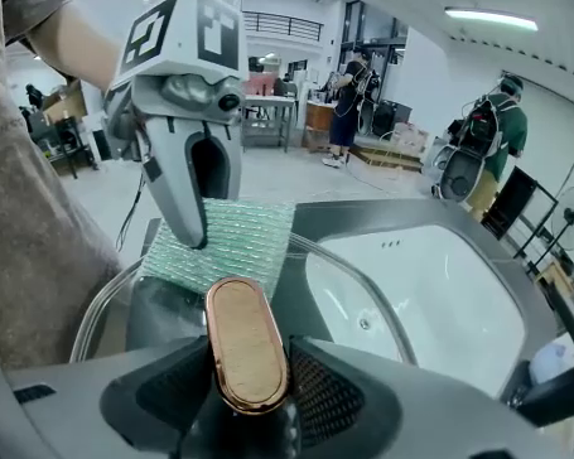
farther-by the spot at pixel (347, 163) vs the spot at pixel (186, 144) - 2915mm
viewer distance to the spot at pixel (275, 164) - 2561mm
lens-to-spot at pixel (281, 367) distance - 90mm
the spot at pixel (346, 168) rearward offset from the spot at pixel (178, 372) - 2792mm
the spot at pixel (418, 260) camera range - 303mm
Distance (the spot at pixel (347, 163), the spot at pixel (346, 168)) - 247mm
